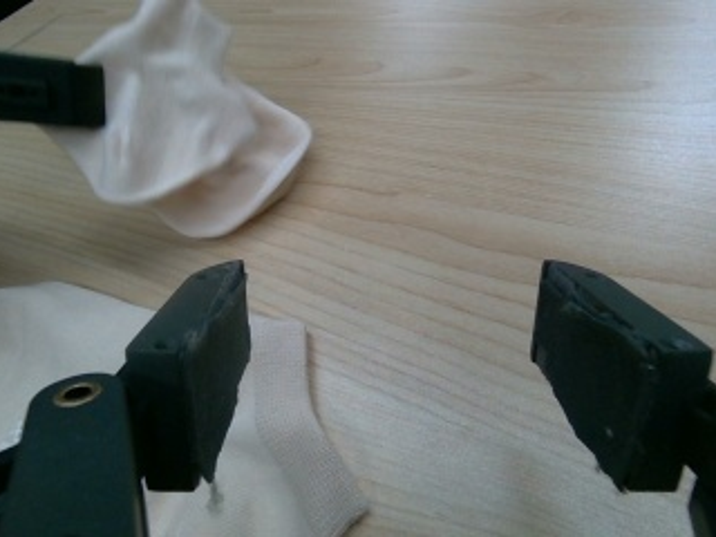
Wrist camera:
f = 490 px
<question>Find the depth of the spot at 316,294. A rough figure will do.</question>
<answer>18 centimetres</answer>
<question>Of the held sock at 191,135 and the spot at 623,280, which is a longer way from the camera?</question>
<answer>the held sock at 191,135</answer>
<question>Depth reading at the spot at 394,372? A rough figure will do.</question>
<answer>16 centimetres</answer>
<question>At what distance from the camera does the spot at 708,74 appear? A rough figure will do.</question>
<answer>22 centimetres</answer>
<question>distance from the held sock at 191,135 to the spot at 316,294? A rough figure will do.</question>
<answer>8 centimetres</answer>
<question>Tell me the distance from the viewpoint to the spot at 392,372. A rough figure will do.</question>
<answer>16 centimetres</answer>
